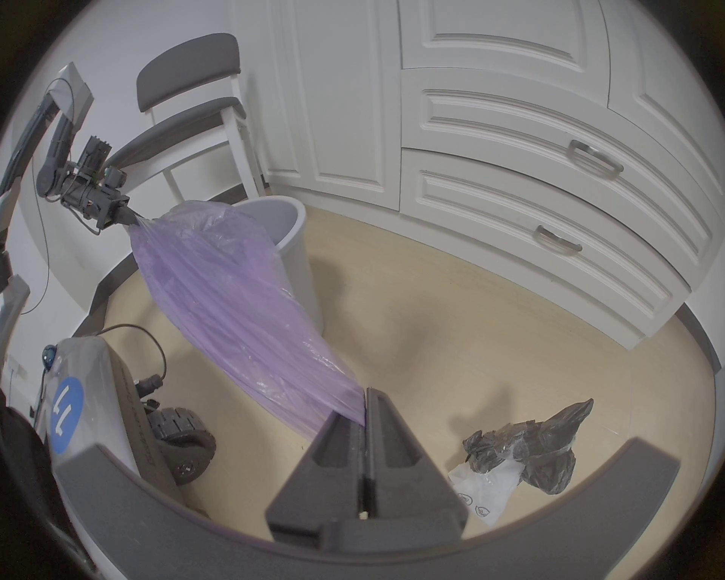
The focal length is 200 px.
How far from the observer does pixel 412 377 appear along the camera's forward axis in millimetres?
313

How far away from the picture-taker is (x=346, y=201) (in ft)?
2.138

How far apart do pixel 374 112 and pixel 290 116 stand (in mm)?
362

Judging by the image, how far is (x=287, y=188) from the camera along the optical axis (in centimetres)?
82.7

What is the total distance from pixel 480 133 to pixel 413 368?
0.463m

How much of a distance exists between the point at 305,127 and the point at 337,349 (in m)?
0.690

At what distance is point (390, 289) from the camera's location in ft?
1.488

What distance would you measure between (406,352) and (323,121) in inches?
26.16

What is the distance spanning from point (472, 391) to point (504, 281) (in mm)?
314

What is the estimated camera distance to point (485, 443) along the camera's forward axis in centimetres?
17.2

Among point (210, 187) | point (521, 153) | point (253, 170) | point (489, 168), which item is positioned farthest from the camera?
point (210, 187)

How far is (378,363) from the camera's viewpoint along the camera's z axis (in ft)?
1.098

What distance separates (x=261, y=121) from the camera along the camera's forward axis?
60.6cm

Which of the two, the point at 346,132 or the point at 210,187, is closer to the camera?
the point at 346,132

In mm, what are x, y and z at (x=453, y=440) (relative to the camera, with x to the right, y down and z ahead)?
(140, 227, 237)

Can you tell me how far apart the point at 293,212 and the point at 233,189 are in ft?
3.484

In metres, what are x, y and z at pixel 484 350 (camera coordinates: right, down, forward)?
(0.237, 0.115, 0.330)

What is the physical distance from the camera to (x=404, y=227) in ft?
1.867

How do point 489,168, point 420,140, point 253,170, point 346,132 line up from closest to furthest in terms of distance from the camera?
point 489,168 < point 420,140 < point 346,132 < point 253,170

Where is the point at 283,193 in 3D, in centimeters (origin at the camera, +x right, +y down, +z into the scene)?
(-39.6, -49.1, 87.7)

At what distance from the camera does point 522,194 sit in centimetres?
29.8

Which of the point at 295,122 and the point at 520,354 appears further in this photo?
the point at 295,122

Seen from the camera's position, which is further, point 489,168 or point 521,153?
point 489,168
